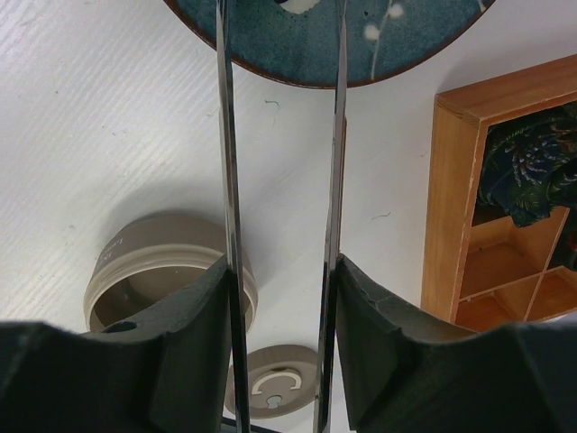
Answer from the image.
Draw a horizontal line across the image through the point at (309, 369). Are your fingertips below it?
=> No.
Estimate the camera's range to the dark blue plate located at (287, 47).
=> Around 183 mm.
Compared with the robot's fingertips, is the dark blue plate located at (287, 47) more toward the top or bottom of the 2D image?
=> Top.
